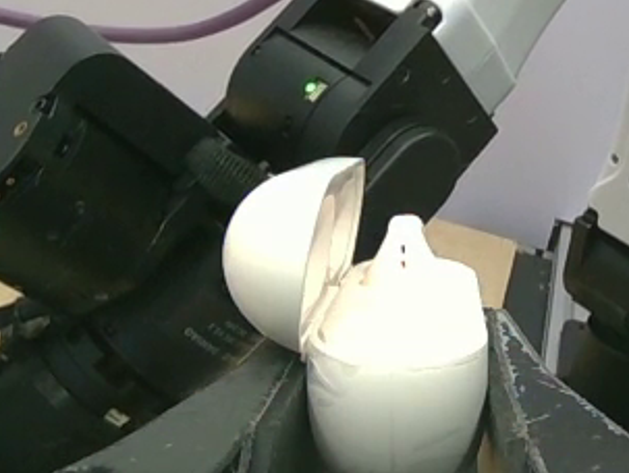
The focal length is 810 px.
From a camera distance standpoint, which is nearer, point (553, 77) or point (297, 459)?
point (297, 459)

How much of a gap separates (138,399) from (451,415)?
162 millimetres

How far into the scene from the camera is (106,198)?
0.708 ft

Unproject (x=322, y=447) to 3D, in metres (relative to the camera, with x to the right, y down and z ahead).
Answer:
(0.001, 0.028, 0.111)

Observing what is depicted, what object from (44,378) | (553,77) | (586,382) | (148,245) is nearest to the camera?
(148,245)

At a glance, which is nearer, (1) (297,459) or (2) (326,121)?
(1) (297,459)

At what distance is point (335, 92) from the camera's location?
24.8cm

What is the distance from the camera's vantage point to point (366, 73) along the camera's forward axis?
24.6 cm

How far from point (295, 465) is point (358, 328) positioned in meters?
0.02

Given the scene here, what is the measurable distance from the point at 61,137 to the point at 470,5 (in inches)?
5.10

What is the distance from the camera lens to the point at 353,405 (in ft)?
0.33

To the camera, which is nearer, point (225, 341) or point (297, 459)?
point (297, 459)

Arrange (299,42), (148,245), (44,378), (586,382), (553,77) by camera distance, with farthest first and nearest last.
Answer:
(553,77), (586,382), (299,42), (44,378), (148,245)

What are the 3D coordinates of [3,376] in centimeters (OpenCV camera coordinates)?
(-8.9, 4.0, 25.4)

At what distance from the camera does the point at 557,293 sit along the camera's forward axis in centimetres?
66.6

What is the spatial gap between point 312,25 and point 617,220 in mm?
245

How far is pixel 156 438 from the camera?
91mm

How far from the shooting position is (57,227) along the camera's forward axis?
21.1 cm

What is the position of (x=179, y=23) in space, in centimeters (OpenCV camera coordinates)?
(-13.2, -21.3, 83.1)

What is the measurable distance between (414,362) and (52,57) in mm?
146

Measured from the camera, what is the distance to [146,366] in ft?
0.78

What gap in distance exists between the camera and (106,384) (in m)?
0.24

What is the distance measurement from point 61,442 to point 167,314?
0.05 m
